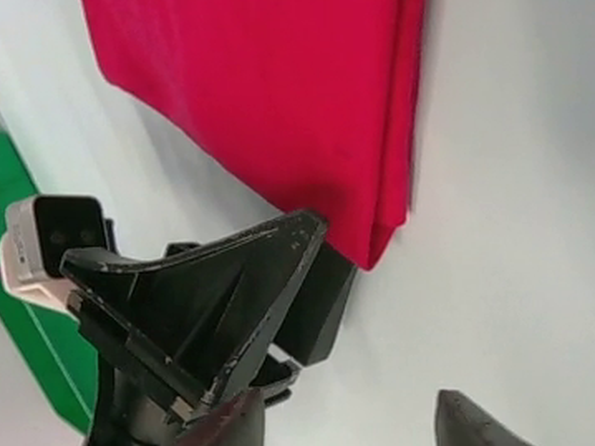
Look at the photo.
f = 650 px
Question: How far is the surface at x=445, y=121 from where the picture was taken?
Answer: 25.0 centimetres.

Question: Measured from the camera, is the surface at x=159, y=146 farther than the surface at x=15, y=118?
Answer: No.

Question: Identify the one closer to the camera: the surface at x=471, y=282 or the surface at x=363, y=14.
Answer: The surface at x=363, y=14.

Question: How far apart are the surface at x=219, y=373 and the surface at x=232, y=324 in real space, point to point?
Answer: 2.1 centimetres.

Question: Tell me the distance from the camera to the surface at x=219, y=373.
Answer: 26.4 centimetres.

Question: Give the depth of the surface at x=232, y=324 relative to the camera.
Answer: 26.9 centimetres.

